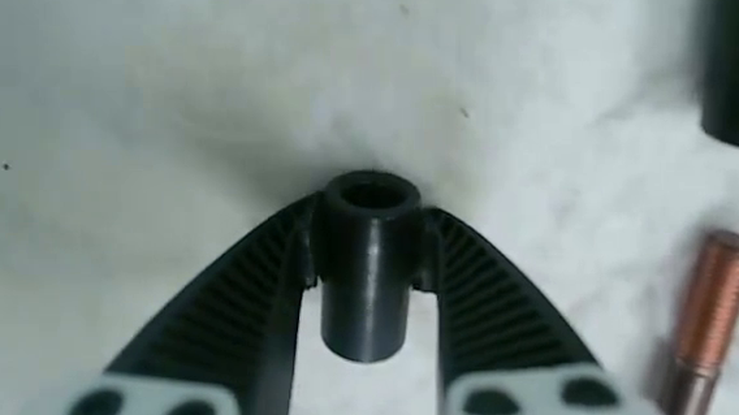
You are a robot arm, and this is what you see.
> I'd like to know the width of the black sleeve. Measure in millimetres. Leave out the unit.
23
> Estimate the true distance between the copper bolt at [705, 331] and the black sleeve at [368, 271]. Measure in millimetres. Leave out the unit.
70
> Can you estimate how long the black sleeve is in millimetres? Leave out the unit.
41
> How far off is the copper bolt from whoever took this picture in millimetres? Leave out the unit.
120
